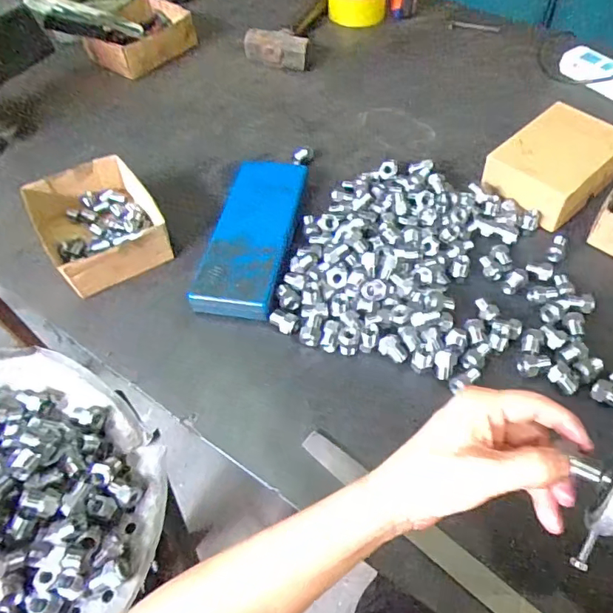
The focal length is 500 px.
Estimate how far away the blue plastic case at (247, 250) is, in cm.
59.6
